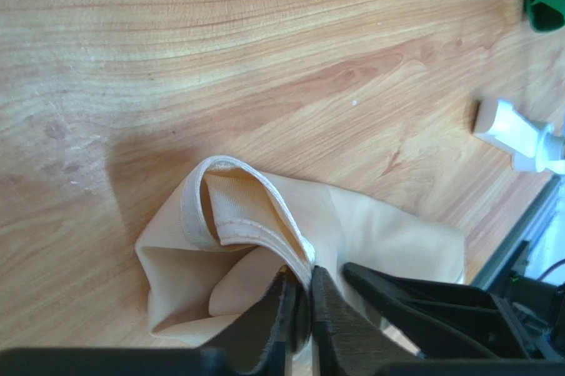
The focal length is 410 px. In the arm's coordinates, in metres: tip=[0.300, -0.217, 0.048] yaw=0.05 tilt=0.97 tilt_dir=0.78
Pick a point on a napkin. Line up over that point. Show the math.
Napkin: at (209, 267)
Spot straight below the gripper: (249, 255)
Gap right in the image ≈ -0.016 m
Gap up in the image ≈ -0.002 m
Image right, in the arm's axes = (cos(yaw), sin(yaw)) = (cos(0.05), sin(0.05)) = (0.999, 0.050)
Image up, in the arm's axes = (-sin(yaw), cos(yaw)) = (-0.050, 0.999)
Move = gap right × image right + gap up × image up = -0.016 × (0.999, 0.050) + (-0.002) × (-0.050, 0.999) = (-0.016, -0.003) m
New position = tip + move = (0.300, -0.217) + (-0.016, -0.003) = (0.284, -0.220) m
Length of the move = √((-0.016)² + (-0.003)²) = 0.016 m
Lined up to begin with (within 0.02 m)? 0.016 < 0.02, so yes
